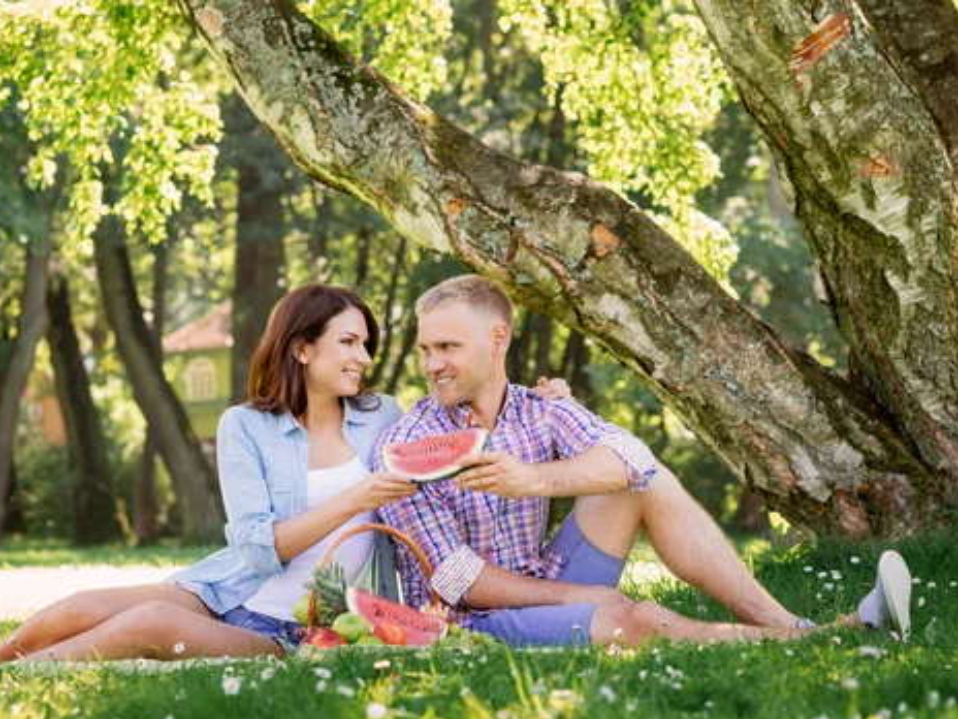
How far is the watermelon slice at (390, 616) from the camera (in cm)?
527.7
